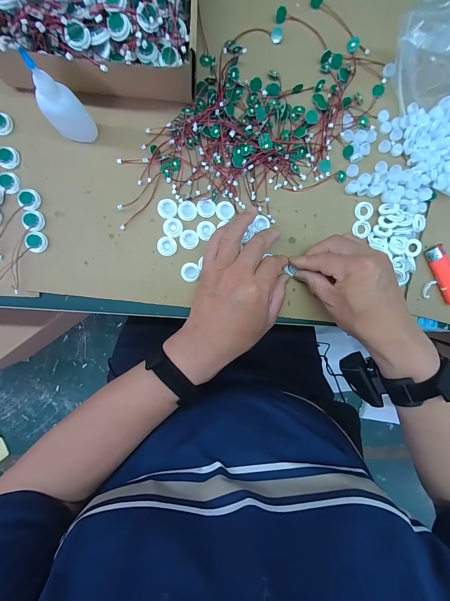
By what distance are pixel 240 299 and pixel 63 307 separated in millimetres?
215

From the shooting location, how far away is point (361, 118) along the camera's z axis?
344 mm

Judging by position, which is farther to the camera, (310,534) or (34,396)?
(34,396)

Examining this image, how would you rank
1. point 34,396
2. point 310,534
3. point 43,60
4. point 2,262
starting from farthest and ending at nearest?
point 34,396 > point 2,262 > point 43,60 > point 310,534

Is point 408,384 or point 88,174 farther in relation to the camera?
point 88,174

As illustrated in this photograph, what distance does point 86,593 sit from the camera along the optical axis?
17.7cm

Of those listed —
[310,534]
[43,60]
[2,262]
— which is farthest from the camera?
[2,262]

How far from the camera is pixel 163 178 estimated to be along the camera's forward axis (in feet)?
1.072

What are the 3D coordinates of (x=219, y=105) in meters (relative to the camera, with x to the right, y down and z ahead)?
(-0.006, -0.223, 0.316)

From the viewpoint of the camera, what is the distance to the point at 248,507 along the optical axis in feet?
0.731

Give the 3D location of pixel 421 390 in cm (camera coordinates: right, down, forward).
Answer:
(20.1, 9.2, 27.4)

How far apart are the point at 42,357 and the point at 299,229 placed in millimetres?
1070

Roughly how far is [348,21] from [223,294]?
370 mm

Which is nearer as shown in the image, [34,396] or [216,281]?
[216,281]

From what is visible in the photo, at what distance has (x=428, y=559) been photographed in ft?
0.728

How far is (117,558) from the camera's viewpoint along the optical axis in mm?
193

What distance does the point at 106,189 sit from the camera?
1.056ft

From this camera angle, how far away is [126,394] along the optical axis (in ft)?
0.954

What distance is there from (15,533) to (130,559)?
4.32 inches

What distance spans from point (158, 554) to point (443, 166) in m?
0.493

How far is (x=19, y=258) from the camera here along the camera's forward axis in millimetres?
314

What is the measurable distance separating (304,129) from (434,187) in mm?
182

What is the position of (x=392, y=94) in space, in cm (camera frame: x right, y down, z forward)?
(20.9, -25.5, 33.9)
